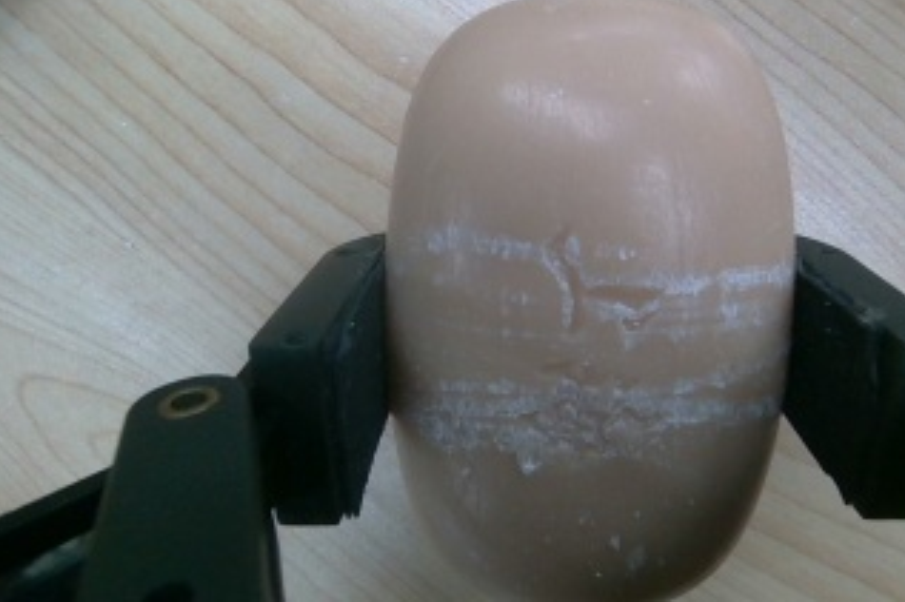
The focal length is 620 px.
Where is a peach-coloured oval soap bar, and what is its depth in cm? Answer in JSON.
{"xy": [589, 249], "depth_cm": 7.5}
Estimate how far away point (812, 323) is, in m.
0.084
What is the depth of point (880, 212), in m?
0.140
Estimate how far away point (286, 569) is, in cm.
15.1
